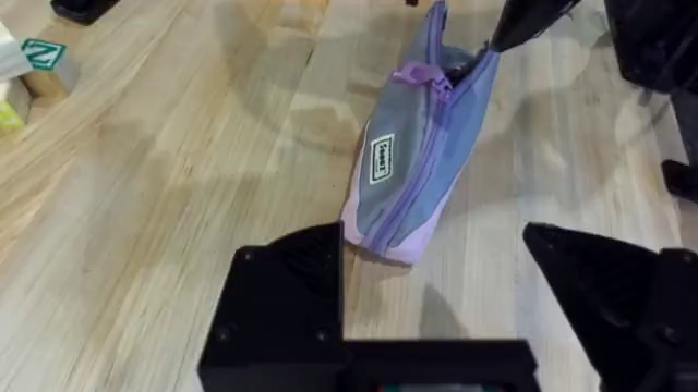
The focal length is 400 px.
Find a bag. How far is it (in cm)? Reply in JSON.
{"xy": [420, 163], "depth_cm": 26.4}
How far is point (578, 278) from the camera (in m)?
0.169
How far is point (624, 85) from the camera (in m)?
0.503
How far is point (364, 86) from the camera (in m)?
0.407
